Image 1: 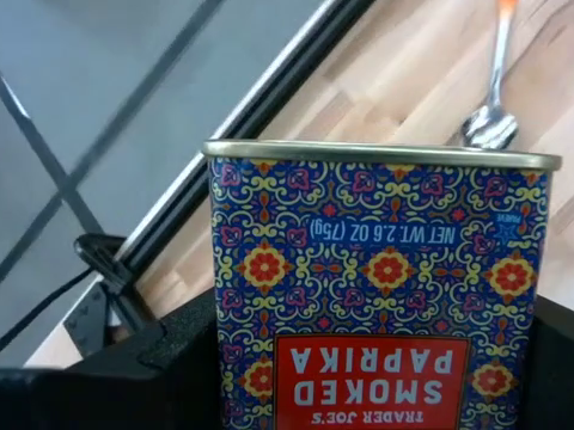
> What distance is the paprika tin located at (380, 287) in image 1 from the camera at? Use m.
It's roughly 0.069 m from the lens.
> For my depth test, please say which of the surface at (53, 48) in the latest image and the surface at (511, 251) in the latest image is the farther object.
Probably the surface at (53, 48) in the latest image.
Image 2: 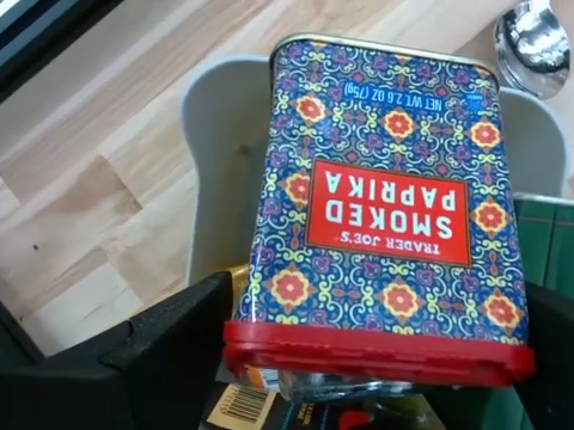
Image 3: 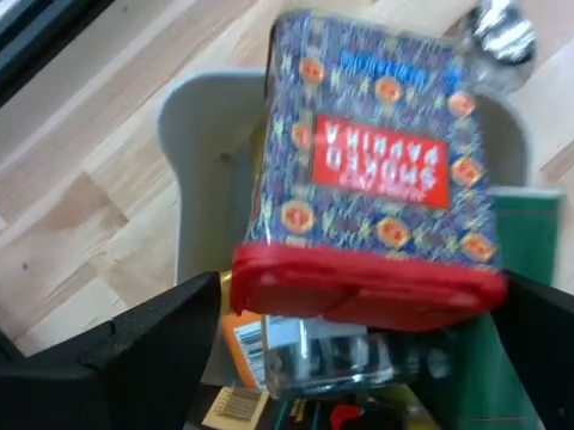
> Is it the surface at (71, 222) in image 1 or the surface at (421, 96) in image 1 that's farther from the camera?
The surface at (71, 222) in image 1 is further away.
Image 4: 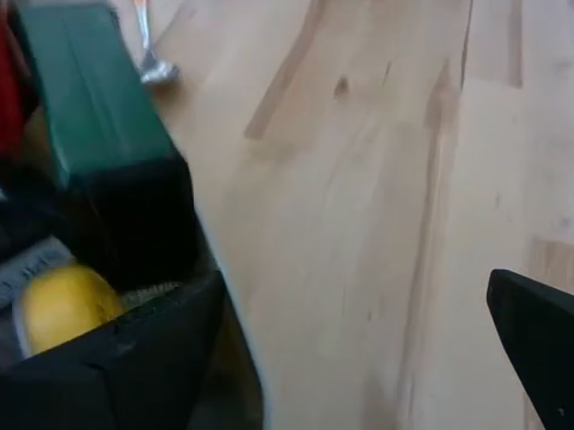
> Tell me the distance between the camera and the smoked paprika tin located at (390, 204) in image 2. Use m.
Looks like 0.084 m.
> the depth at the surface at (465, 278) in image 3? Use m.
Depth: 0.084 m.
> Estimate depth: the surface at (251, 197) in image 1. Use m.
0.067 m from the camera.
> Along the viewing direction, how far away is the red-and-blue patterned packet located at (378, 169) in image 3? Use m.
I'd say 0.090 m.
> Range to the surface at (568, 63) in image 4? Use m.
0.288 m from the camera.
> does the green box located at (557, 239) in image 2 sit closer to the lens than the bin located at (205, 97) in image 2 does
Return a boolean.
True
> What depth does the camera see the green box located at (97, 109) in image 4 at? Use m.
Close to 0.099 m.
